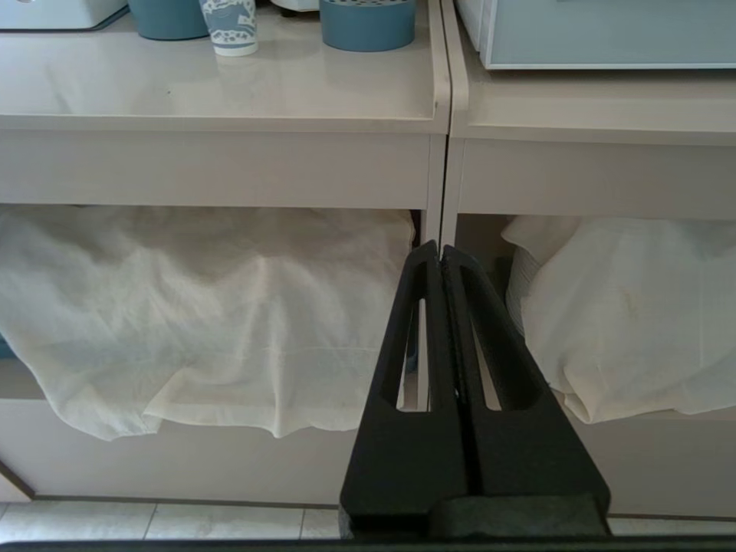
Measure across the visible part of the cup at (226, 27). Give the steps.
Actual size: about 5.4 cm
Edges: (208, 29), (256, 26)
Apparent size = sqrt((256 - 208)^2 + (29 - 26)^2) = 48 px
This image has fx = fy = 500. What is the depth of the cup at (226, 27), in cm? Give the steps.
Depth = focal length * actual size / apparent size = 500 * 5.4 / 48 = 56.2 cm
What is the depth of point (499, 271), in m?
0.95
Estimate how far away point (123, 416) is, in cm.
80.3
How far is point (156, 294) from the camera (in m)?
0.76
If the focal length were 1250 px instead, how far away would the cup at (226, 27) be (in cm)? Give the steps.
Depth = focal length * actual size / apparent size = 1250 * 5.4 / 48 = 140.6 cm
